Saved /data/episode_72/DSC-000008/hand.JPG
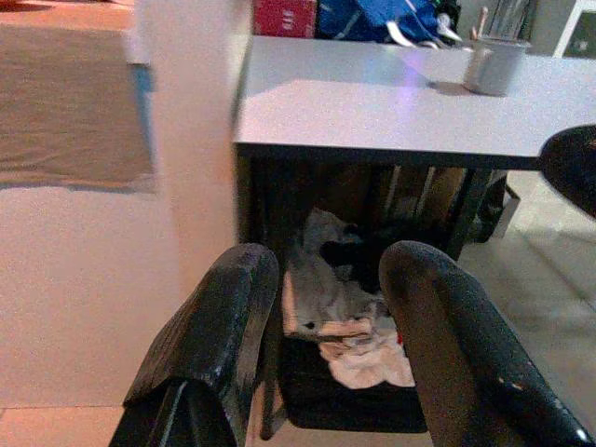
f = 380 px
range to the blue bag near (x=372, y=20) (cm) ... 100
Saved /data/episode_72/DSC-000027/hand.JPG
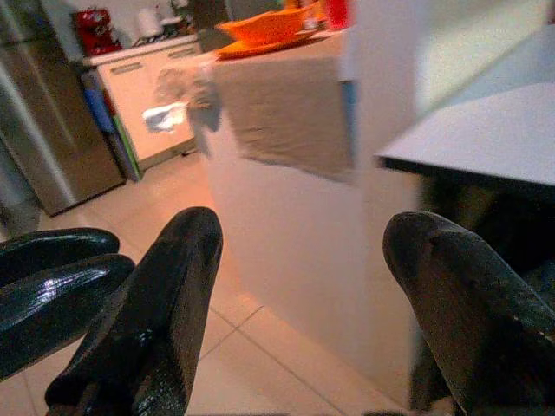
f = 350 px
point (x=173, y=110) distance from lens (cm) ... 82
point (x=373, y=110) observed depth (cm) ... 45
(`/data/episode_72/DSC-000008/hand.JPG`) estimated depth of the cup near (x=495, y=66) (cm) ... 57
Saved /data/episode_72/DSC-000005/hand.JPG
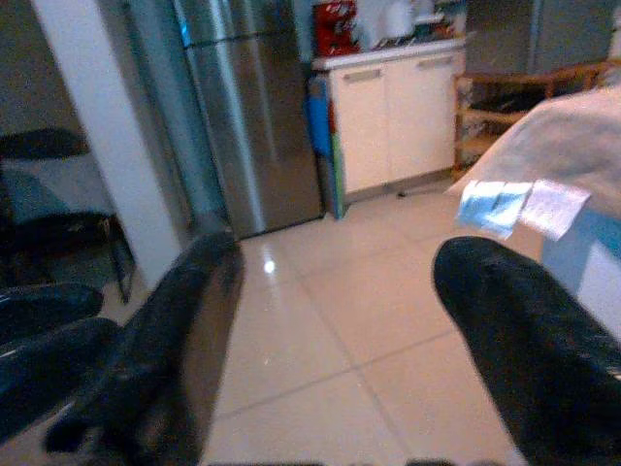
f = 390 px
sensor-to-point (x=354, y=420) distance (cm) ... 90
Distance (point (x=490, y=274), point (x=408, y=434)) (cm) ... 92
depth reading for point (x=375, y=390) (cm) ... 97
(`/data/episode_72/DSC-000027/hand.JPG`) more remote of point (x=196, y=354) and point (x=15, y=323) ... point (x=15, y=323)
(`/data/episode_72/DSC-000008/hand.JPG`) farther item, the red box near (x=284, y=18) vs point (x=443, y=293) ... red box near (x=284, y=18)
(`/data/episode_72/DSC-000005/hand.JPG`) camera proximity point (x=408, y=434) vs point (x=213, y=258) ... point (x=213, y=258)
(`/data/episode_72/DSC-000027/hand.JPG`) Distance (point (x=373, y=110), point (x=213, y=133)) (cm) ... 44
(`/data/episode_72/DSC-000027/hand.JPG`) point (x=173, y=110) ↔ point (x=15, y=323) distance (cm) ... 78
